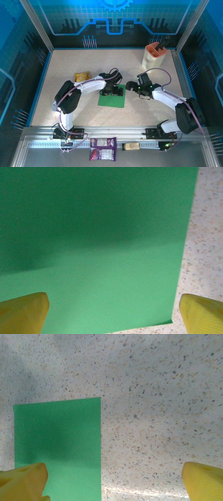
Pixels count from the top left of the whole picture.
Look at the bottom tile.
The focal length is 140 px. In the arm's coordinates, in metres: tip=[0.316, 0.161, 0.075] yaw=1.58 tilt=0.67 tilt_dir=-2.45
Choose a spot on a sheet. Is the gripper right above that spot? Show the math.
Sheet: at (57, 445)
Spot straight below the gripper: (139, 452)
Error right in the image ≈ -0.128 m
Error up in the image ≈ -0.001 m
Image right, in the arm's axes = (cos(yaw), sin(yaw)) = (cos(1.58), sin(1.58)) = (-0.009, 1.000)
Image up, in the arm's axes = (-sin(yaw), cos(yaw)) = (-1.000, -0.009)
Move = error right * image right + error up * image up = -0.128 * (-0.009, 1.000) + (-0.001) * (-1.000, -0.009) = (0.002, -0.128) m
Goal = tip + move = (0.316, 0.161) + (0.002, -0.128) = (0.318, 0.033) m
Distance to move = sqrt(0.002^2 + (-0.128)^2) = 0.128 m
Lined up (within 0.02 m)? 0.128 >= 0.02, so no
